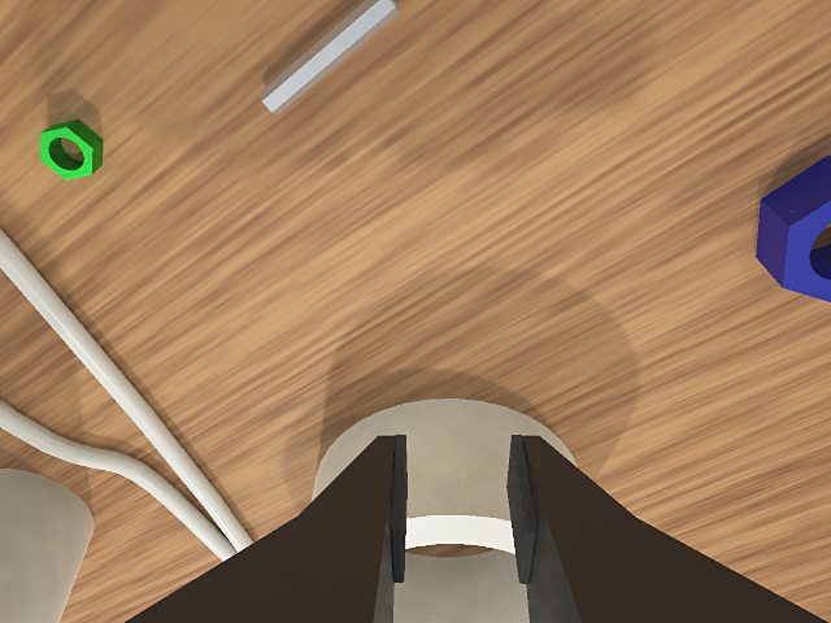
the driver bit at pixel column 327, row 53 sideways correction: 29 mm to the left
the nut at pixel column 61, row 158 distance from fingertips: 132 mm
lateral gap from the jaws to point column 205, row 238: 69 mm to the left
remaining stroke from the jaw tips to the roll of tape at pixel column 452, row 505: 41 mm
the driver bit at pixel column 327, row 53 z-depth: 149 mm
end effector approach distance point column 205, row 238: 85 mm
